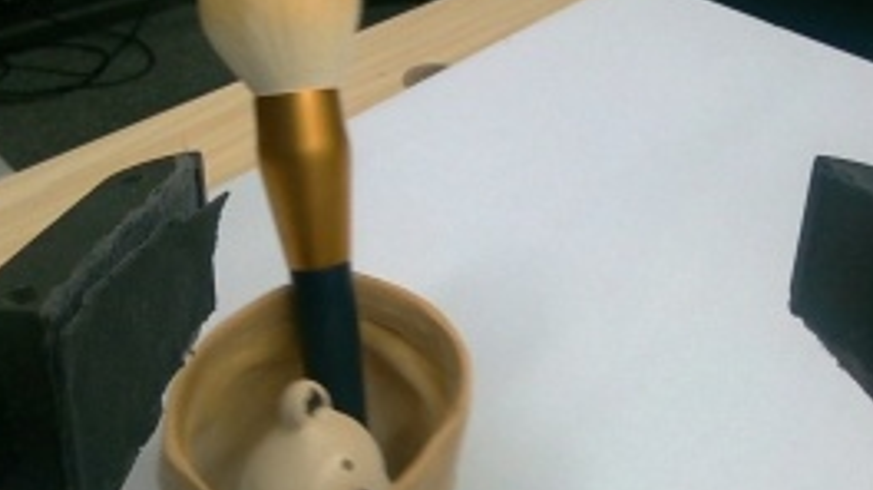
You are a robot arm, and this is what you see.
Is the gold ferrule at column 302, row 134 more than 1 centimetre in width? yes
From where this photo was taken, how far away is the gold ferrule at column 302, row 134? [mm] 182 millimetres
